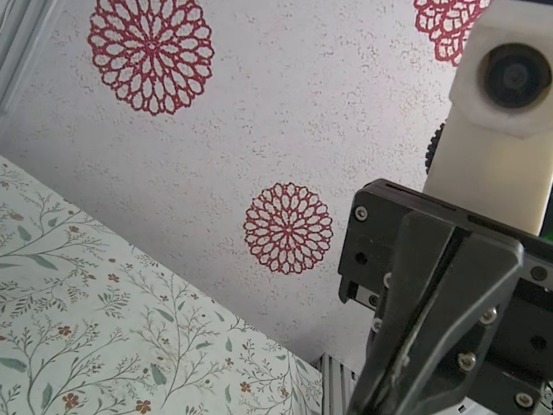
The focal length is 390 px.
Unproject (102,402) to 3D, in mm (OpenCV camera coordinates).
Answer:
(-185, 200, 446)

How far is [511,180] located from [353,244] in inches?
2.91

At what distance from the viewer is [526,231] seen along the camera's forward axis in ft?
0.486

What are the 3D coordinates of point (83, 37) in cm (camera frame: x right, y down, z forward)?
(-31.4, -26.5, 71.5)

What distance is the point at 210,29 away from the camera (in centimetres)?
68.1

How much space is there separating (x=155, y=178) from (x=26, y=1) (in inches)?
12.34

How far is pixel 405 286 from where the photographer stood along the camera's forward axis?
0.127m

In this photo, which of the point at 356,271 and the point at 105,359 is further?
the point at 105,359

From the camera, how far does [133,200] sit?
2.525ft

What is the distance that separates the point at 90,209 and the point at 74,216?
0.333ft

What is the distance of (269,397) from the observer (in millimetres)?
598

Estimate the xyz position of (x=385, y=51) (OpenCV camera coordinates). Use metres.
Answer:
(0.185, -0.246, 0.644)

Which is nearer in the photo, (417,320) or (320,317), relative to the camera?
(417,320)

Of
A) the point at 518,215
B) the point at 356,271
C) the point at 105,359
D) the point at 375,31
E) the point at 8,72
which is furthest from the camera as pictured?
the point at 8,72

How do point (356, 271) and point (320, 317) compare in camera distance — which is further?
point (320, 317)

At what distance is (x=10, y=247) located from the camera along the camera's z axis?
556mm

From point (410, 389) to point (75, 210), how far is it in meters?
0.700

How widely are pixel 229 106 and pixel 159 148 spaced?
0.483 feet

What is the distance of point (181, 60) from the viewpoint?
27.58 inches

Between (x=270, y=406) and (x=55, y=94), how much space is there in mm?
613

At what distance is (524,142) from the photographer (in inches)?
5.20

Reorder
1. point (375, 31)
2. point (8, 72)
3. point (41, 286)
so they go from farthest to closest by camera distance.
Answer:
point (8, 72), point (375, 31), point (41, 286)

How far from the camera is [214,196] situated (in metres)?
0.747
